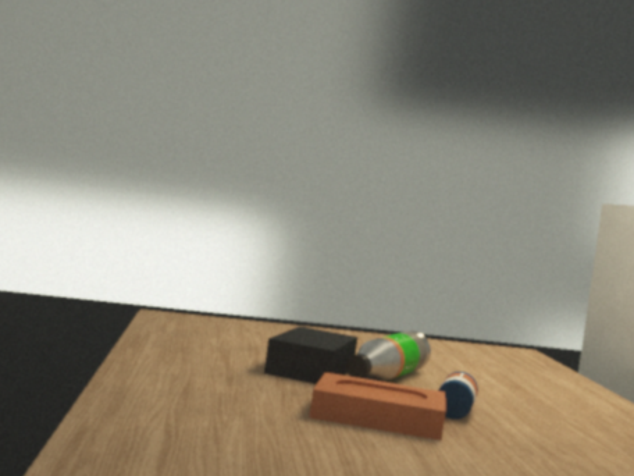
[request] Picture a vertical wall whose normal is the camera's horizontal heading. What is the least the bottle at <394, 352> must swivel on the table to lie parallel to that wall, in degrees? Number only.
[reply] 59
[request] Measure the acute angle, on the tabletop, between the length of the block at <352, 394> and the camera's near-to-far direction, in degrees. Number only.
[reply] 81
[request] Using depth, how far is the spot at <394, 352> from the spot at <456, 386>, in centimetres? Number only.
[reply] 13
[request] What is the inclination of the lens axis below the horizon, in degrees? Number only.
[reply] 3
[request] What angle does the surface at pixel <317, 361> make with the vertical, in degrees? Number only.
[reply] 0
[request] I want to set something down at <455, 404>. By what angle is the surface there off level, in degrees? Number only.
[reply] 90
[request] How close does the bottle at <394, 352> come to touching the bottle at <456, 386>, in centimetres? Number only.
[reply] 7
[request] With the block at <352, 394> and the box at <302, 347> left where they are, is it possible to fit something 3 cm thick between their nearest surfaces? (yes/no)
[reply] Yes.
